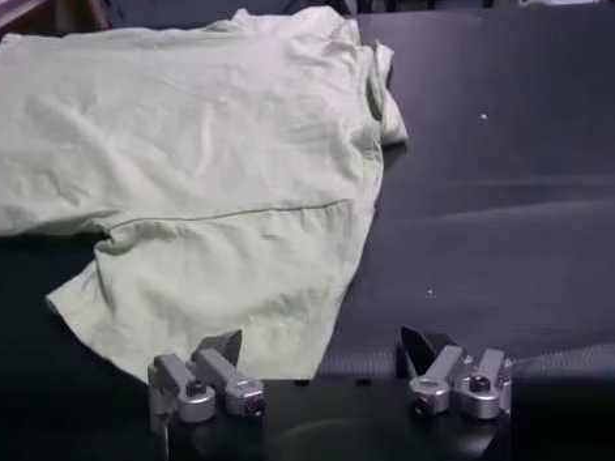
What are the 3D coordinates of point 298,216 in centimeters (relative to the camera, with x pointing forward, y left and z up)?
(30.0, 0.7, 1.0)

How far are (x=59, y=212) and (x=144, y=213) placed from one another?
62mm

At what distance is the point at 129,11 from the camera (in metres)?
3.383

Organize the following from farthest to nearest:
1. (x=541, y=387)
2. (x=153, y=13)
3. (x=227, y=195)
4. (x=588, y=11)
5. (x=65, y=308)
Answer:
(x=153, y=13), (x=588, y=11), (x=227, y=195), (x=65, y=308), (x=541, y=387)

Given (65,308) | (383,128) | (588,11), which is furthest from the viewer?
(588,11)

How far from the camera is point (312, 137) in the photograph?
0.362 meters

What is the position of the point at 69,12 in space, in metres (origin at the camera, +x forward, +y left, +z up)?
(1.169, 0.652, 0.597)

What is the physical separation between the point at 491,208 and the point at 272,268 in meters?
0.163

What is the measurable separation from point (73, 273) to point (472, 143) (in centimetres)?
32.4

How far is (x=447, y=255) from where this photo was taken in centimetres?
27.7

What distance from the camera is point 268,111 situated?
0.397m

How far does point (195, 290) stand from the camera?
0.842 ft

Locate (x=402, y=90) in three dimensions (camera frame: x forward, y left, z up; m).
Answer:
(0.444, -0.097, 0.143)

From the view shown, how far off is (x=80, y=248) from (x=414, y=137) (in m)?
0.281

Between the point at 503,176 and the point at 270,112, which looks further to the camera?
the point at 270,112

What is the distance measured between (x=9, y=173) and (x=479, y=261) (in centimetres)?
36.4

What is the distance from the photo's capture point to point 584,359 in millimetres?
220

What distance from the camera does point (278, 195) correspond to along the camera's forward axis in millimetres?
316

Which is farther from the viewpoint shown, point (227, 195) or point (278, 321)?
point (227, 195)

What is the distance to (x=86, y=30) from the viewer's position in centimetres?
118.2

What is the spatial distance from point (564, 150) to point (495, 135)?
5.5 centimetres

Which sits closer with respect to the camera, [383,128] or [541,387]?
[541,387]

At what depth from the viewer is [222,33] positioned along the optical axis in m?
0.544
